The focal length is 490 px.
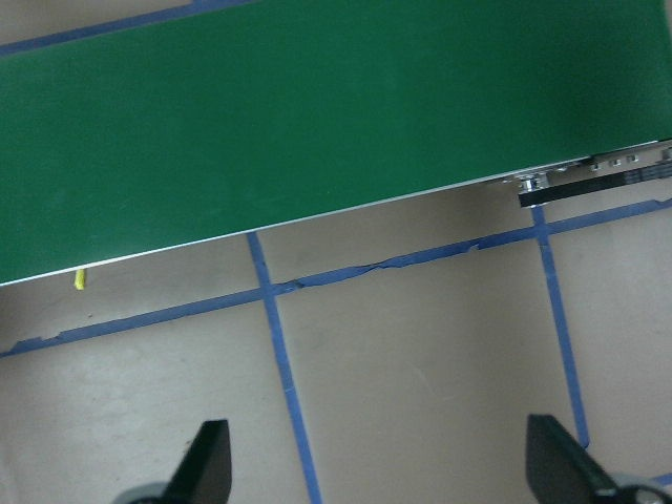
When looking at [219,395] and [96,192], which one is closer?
[96,192]

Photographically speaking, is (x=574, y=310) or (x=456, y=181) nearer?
(x=456, y=181)

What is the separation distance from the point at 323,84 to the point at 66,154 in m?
0.184

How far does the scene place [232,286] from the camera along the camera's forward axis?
0.410 meters

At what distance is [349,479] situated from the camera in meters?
0.420

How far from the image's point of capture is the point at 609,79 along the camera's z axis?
35.0cm

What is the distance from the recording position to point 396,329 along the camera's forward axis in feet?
1.367

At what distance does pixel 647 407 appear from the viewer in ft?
1.403

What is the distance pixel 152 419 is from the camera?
0.412m

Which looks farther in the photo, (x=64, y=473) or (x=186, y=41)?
(x=64, y=473)

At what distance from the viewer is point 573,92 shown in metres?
0.349

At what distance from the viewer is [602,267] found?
42.2 cm

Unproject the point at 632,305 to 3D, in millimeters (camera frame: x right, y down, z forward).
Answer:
(256, 47, 424)

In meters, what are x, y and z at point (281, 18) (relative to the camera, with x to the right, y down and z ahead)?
(-0.040, -0.160, 0.333)

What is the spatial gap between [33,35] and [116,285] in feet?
0.701

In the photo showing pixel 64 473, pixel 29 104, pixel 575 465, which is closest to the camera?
pixel 575 465

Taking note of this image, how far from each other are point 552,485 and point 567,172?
1.064 ft

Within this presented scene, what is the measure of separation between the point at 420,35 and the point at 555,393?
317mm

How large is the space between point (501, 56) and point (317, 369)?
28.3 centimetres

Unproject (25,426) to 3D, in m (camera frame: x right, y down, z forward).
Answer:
(-0.266, 0.148, 0.408)

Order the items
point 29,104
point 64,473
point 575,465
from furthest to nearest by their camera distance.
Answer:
point 64,473, point 29,104, point 575,465

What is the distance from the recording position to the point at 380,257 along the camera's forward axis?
41.4 cm

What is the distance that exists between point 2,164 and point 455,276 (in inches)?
13.80
